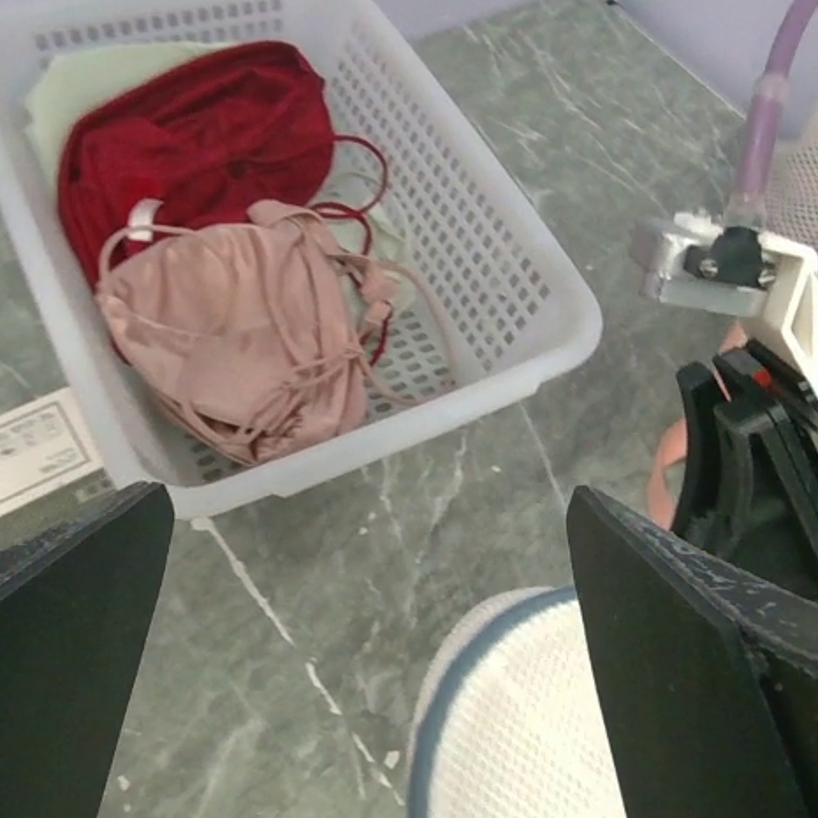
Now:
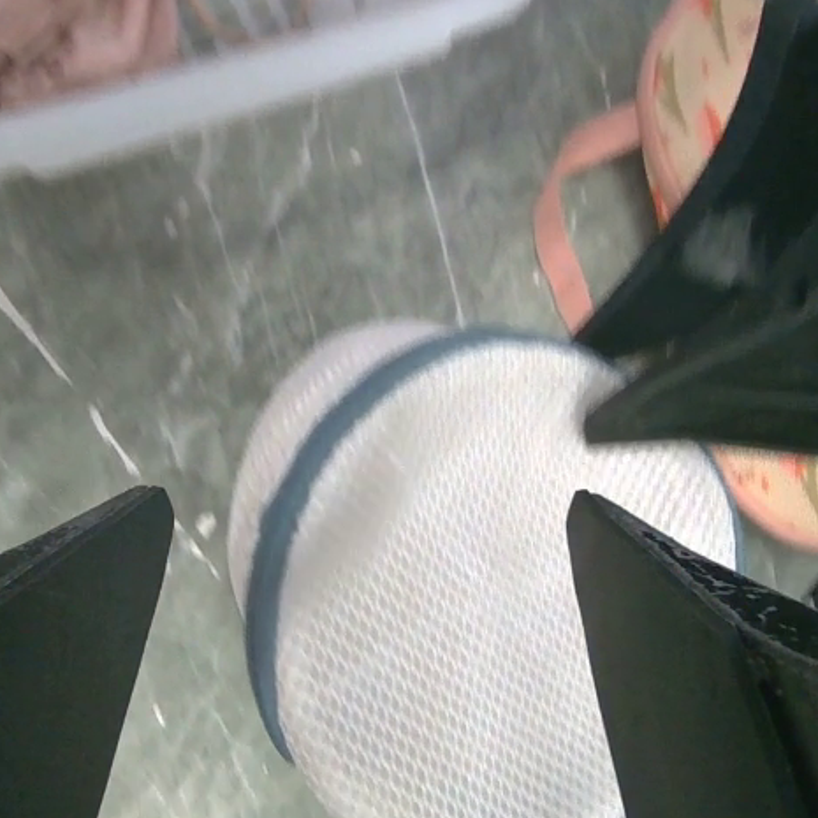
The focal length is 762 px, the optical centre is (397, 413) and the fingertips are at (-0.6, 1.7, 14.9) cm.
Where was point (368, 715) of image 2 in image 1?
out of view
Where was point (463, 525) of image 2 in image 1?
[572, 743]
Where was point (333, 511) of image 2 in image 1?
[468, 728]
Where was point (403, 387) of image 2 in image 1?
[511, 632]
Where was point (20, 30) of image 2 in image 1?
[270, 415]
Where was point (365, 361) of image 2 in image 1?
[490, 614]
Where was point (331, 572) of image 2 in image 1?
[468, 774]
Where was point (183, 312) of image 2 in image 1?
[373, 590]
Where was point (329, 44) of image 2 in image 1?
[461, 397]
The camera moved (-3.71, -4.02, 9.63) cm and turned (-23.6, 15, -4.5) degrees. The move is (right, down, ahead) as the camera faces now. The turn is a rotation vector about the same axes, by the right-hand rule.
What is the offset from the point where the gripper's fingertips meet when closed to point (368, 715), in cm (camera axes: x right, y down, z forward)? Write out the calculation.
Match in image 1: out of view, so can't triangulate
Depth: about 19.6 cm
Right of the camera = (x - centre x) * depth / focal length = (368 - 397) * 19.6 / 762 = -0.7 cm
Down from the camera = (y - centre y) * depth / focal length = (715 - 413) * 19.6 / 762 = 7.8 cm
Offset = (right, down, depth) - fingertips = (-0.7, 7.8, 19.6) - (-0.6, 1.7, 14.9) = (-0.1, 6.1, 4.7) cm
Between the fingers? no
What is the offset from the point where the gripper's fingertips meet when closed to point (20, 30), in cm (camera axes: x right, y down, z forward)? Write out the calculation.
Match in image 1: (270, 415)
Lens distortion: small, but there's too little parallax to triangulate reliably
Depth: about 24.8 cm
Right of the camera: about -12.4 cm
Down from the camera: about -12.6 cm
Offset = (right, down, depth) - fingertips = (-12.4, -12.6, 24.8) - (-0.6, 1.7, 14.9) = (-11.8, -14.3, 9.9) cm
Between the fingers? no
